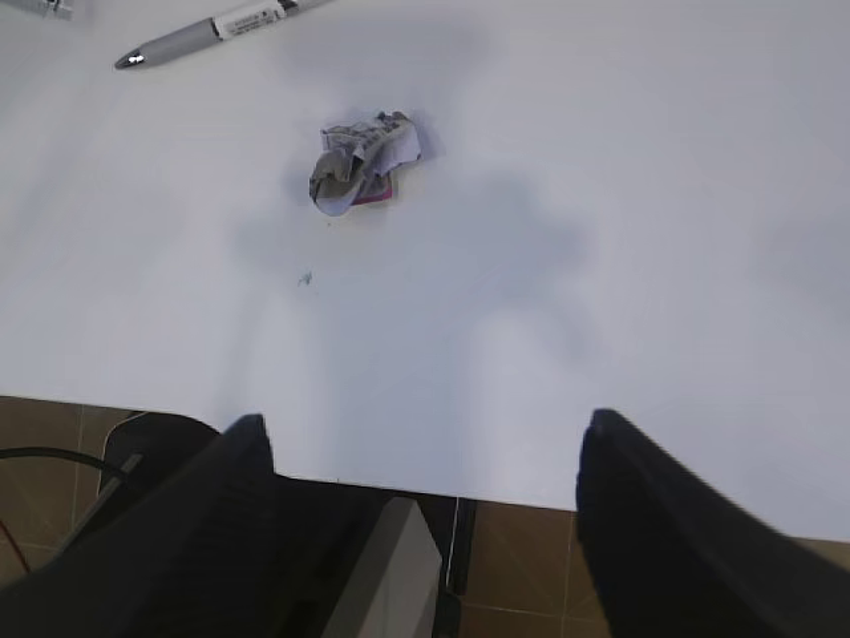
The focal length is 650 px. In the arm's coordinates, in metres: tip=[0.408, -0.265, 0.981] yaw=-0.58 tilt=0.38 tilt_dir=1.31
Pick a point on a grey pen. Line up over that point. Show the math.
Grey pen: pixel (183, 40)
Going straight down, the gripper lands at: (463, 319)
Offset right in the picture ≈ -0.137 m
Offset up in the picture ≈ 0.136 m
Picture right, in the arm's axes = (cos(yaw), sin(yaw)) = (cos(-0.58), sin(-0.58)) = (0.836, -0.548)
Picture up, in the arm's axes = (-sin(yaw), cos(yaw)) = (0.548, 0.836)
Move = offset right × picture right + offset up × picture up = -0.137 × (0.836, -0.548) + 0.136 × (0.548, 0.836) = (-0.040, 0.189) m
Goal = tip + move = (0.408, -0.265) + (-0.040, 0.189) = (0.368, -0.076) m
Distance to move = √((-0.040)² + 0.189²) = 0.193 m
Lined up before the move (within 0.02 m)? 0.193 ≥ 0.02, so no
